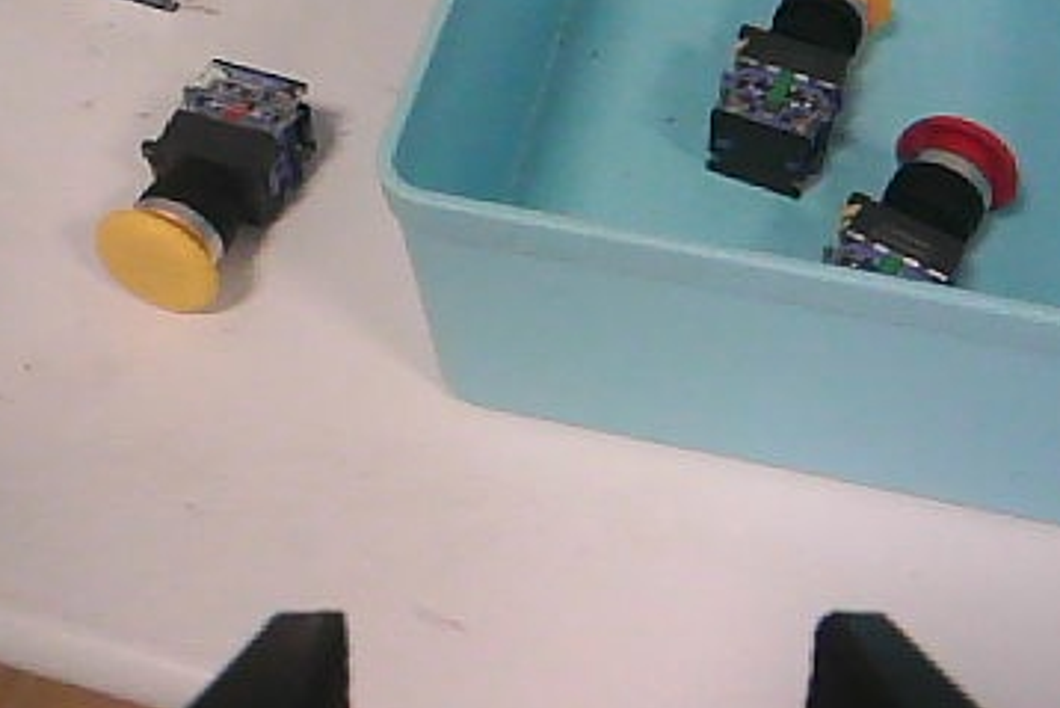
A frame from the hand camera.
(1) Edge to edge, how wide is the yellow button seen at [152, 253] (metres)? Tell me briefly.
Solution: Around 0.037 metres across.
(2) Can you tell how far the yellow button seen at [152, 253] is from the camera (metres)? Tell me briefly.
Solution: The depth is 0.422 metres.
